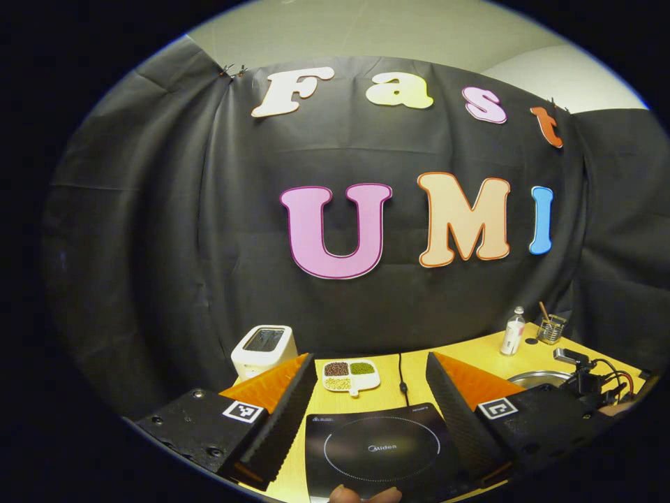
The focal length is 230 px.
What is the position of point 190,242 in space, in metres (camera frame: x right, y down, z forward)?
(-0.432, -0.031, 0.562)

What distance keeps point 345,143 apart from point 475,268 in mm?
567

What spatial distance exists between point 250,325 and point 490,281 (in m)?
0.785

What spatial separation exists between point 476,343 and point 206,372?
91.8 centimetres

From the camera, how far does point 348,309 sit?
2.013 feet

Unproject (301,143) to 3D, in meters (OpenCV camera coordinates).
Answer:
(-0.109, -0.350, 0.571)

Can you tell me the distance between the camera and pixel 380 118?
0.546 m

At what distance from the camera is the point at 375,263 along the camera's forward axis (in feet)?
1.917

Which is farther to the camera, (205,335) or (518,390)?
(205,335)

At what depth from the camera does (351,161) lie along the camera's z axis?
559 millimetres

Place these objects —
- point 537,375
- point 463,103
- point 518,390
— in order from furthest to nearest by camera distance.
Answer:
point 463,103
point 537,375
point 518,390

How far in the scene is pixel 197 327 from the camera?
55.0cm

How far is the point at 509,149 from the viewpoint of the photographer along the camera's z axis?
509mm

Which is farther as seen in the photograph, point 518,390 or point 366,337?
point 366,337

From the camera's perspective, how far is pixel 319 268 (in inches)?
23.45

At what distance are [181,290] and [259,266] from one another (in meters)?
0.257

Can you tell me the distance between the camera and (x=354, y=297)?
60.5 cm

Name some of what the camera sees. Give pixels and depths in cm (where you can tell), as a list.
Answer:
- small bottle (514,332): 44.1 cm
- cooktop (382,448)
- white toaster (262,348): 45.2 cm
- black cord (404,387)
- small divided dish (348,374): 51.6 cm
- glass holder (552,327)
